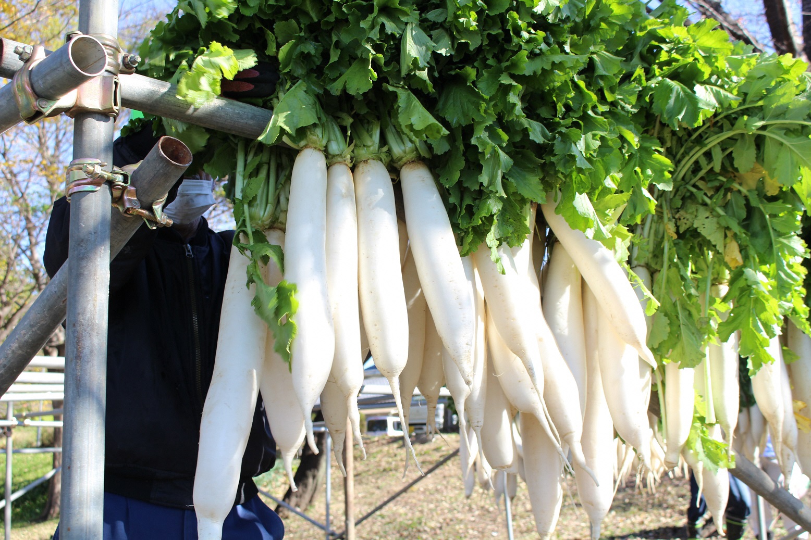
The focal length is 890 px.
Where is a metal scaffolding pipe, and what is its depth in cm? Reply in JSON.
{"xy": [185, 112], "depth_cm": 106.8}
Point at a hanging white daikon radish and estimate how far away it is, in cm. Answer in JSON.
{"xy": [309, 280], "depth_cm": 111.8}
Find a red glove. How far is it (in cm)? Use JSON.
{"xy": [252, 82], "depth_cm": 115.7}
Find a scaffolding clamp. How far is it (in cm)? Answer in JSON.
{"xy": [118, 189], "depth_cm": 97.8}
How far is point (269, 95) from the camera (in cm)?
116.4
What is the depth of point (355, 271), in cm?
119.5
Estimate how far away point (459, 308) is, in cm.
120.1
